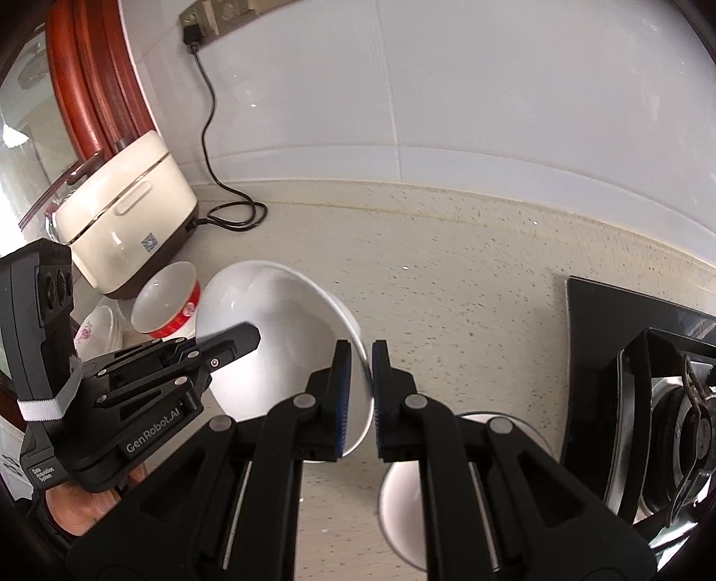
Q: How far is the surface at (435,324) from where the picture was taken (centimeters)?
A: 25.2 centimeters
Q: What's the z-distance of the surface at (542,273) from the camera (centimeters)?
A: 26.6 centimeters
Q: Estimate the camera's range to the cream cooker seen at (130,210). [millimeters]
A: 311 millimeters
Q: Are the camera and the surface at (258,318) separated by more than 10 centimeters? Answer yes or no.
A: yes
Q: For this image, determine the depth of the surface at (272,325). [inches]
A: 6.5 inches
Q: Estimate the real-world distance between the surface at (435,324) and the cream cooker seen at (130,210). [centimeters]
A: 46.3 centimeters
